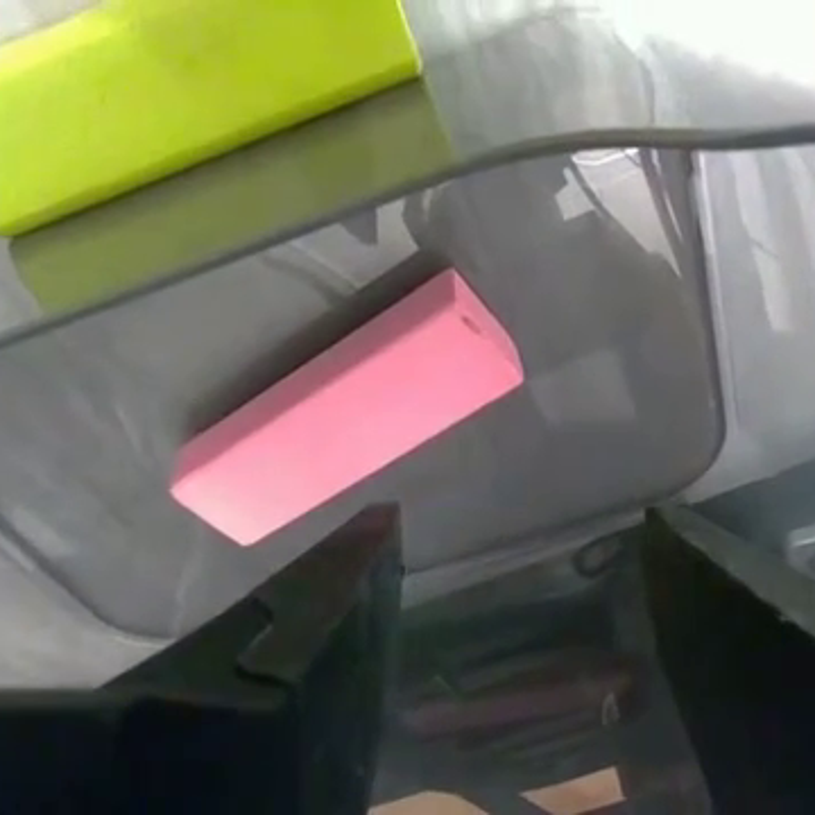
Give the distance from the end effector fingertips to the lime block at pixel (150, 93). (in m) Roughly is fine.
0.09 m
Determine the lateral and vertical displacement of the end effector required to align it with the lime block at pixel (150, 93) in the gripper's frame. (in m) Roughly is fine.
0.06 m left, 0.06 m up
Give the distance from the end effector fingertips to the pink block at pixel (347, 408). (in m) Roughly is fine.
0.06 m
